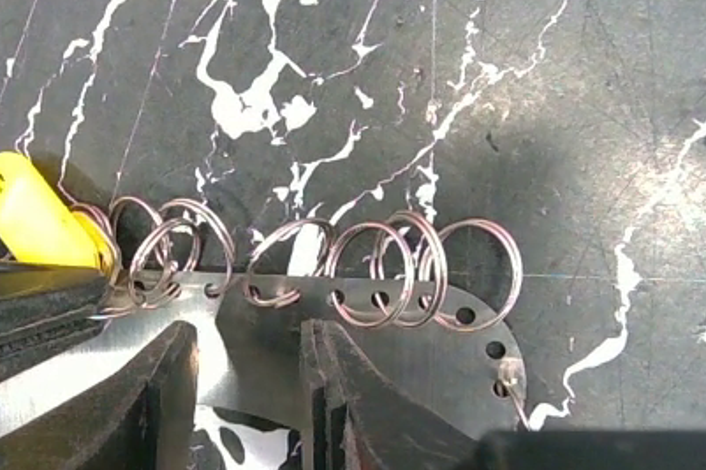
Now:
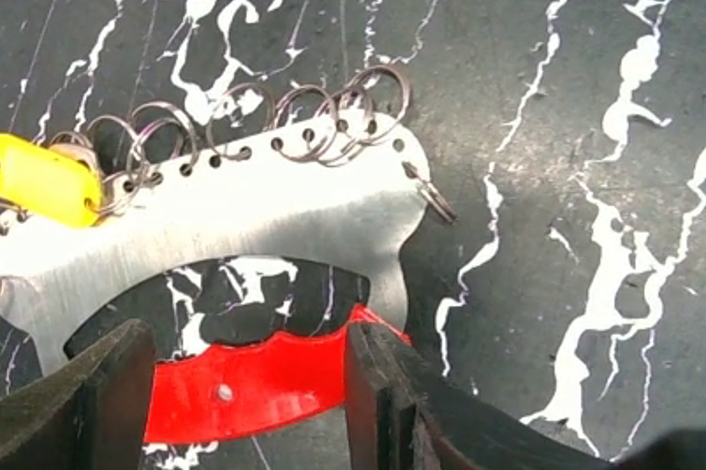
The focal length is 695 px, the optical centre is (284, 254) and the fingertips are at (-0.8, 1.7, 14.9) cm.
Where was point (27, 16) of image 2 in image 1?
out of view
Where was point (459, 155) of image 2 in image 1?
[583, 212]
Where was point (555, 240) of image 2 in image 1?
out of view
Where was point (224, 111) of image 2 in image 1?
[263, 122]
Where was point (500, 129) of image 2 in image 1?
[648, 182]
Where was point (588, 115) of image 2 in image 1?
out of view
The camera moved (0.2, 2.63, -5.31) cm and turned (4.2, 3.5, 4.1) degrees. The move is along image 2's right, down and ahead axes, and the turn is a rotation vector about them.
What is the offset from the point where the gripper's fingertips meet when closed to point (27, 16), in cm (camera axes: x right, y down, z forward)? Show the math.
In image 1: out of view, so can't triangulate
Depth by eye ≈ 22.9 cm
Right of the camera = (x − centre x) × depth ÷ focal length = (27 − 284) × 22.9 ÷ 695 = -8.5 cm
Down from the camera = (y − centre y) × depth ÷ focal length = (16 − 254) × 22.9 ÷ 695 = -7.8 cm
From the fingertips = (right, down, depth) − fingertips = (-8.5, -7.8, 22.9) − (-0.8, 1.7, 14.9) = (-7.7, -9.5, 8.0) cm
Between the fingers? no
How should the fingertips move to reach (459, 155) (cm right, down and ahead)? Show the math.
In image 1: (583, 212)
Lens distortion: small
Without the rotation = (583, 212) rotated by (-4.2, -3.5, -4.1) degrees = (531, 244)
Shift in y = 244 − 155 = 89 px
Pixels from centre = 244 − 254 = -10 px
Depth = (focal length × move down − pixels from centre × move ahead) ÷ shift = (695 × 2.63 − (-10) × (-5.31)) ÷ 89 = (1827.85 − 53.1) ÷ 89 = 1774.75 ÷ 89 = 19.9 cm
Right of the camera = (x − centre x) × depth ÷ focal length = (459 − 284) × 19.9 ÷ 695 = 5.0 cm
Down from the camera = (y − centre y) × depth ÷ focal length = (155 − 254) × 19.9 ÷ 695 = -2.8 cm
From the fingertips = (right, down, depth) − fingertips = (5.0, -2.8, 19.9) − (-0.8, 1.7, 14.9) = (5.8, -4.5, 5.0) cm
Between the fingers? no
